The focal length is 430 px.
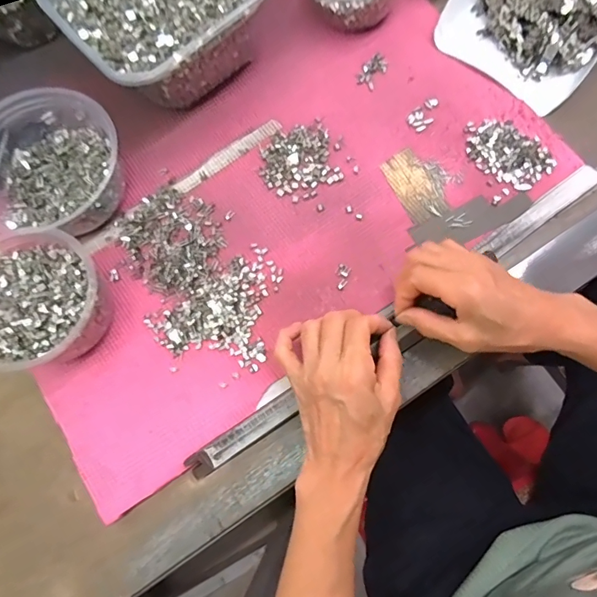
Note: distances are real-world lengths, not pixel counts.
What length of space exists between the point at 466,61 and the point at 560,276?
9.59 inches

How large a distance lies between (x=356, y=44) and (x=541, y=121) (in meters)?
0.20

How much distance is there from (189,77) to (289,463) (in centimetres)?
36.1

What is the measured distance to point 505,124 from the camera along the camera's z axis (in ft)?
1.33

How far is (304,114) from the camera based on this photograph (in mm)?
449

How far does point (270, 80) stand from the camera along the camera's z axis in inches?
18.46

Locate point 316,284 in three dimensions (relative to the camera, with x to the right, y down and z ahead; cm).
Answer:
(1.9, -1.1, 39.7)

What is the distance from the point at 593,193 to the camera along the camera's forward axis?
0.39m

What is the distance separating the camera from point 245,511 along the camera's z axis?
14.18 inches

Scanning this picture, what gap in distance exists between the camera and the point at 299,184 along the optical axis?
16.76 inches

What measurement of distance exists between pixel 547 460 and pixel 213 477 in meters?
0.40

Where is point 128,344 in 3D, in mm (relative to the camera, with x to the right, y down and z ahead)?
(-148, 43, 412)

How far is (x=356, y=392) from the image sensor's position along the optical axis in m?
0.30

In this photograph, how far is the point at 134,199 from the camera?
0.45m

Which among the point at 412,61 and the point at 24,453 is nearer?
the point at 24,453

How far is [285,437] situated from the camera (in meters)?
0.37

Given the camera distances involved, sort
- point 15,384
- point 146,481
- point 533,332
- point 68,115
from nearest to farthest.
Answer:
point 533,332, point 146,481, point 15,384, point 68,115

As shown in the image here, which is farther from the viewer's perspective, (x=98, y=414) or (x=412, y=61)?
(x=412, y=61)

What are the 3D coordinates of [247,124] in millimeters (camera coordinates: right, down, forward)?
(-47, -172, 458)

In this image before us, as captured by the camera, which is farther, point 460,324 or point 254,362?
point 254,362

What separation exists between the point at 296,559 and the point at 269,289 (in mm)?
219

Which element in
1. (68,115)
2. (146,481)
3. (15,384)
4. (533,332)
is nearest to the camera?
(533,332)

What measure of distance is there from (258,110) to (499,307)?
31.5cm
